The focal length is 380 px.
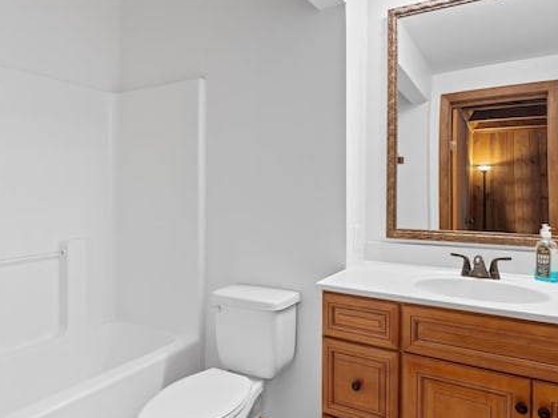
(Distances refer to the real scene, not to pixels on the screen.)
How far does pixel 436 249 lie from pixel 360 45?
3.52 ft

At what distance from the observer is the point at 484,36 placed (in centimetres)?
159

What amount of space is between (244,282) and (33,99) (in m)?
1.56

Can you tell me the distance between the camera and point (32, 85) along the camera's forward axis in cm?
221

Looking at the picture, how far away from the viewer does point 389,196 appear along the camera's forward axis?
1851mm

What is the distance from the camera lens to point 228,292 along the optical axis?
1.97 metres

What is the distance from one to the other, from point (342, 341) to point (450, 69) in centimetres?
131

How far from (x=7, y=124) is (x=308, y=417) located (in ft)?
7.11

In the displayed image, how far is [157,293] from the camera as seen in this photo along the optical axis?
243cm

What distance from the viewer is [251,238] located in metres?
2.07

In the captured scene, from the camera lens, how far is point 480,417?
117cm

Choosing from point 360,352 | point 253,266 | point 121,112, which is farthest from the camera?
point 121,112

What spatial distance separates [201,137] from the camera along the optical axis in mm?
2213

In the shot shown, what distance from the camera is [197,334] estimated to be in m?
2.26

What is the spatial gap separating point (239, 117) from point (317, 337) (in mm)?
1222

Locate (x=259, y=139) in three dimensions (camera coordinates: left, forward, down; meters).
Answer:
(0.10, 2.01, -0.38)

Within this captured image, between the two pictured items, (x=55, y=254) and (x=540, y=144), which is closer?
(x=540, y=144)

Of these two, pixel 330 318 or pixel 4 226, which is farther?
pixel 4 226

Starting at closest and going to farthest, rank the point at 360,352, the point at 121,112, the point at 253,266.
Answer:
the point at 360,352
the point at 253,266
the point at 121,112

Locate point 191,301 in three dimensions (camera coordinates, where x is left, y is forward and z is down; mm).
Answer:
(498, 2282, 534)

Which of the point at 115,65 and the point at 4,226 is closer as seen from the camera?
the point at 4,226

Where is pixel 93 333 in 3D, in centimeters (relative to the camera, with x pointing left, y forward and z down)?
(112, 248, 76)

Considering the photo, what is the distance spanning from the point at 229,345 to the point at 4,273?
124cm
